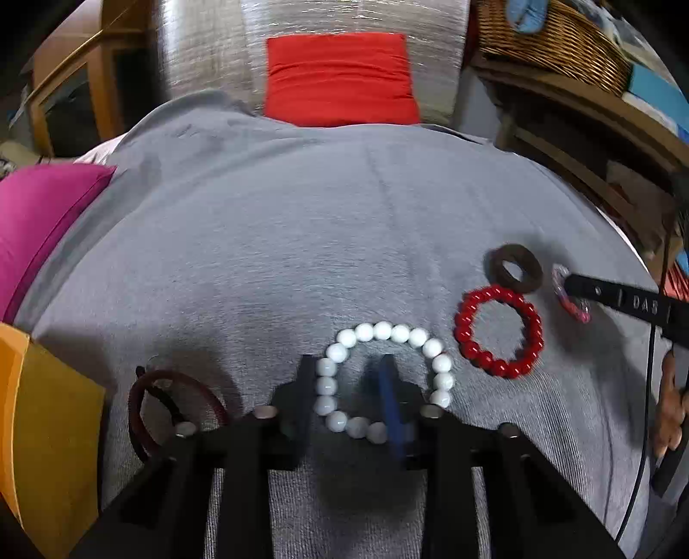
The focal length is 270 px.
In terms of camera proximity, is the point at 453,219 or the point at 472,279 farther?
the point at 453,219

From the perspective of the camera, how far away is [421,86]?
0.625 m

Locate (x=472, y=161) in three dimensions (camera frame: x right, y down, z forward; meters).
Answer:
(0.196, -0.205, 0.334)

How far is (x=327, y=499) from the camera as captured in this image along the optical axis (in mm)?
85

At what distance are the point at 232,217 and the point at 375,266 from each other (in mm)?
135

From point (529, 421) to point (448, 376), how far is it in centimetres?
5.4

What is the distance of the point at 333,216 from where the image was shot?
8.06 inches

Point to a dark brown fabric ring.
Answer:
(516, 267)

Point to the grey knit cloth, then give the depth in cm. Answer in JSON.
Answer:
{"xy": [301, 240], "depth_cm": 18.4}

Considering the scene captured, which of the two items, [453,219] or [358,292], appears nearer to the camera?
[358,292]

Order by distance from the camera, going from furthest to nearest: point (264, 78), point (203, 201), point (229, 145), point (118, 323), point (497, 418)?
point (264, 78) > point (229, 145) > point (203, 201) > point (118, 323) > point (497, 418)

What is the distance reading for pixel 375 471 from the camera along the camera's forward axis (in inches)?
3.66

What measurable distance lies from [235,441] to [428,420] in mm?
58

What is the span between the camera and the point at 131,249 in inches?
7.39

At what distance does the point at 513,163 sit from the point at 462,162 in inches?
5.70

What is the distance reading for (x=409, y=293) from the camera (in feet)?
0.497

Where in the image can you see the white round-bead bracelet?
(431, 348)

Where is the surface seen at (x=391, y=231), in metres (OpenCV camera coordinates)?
(0.035, -0.048, 0.191)

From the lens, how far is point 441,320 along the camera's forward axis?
0.457 ft

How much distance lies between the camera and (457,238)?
0.620ft
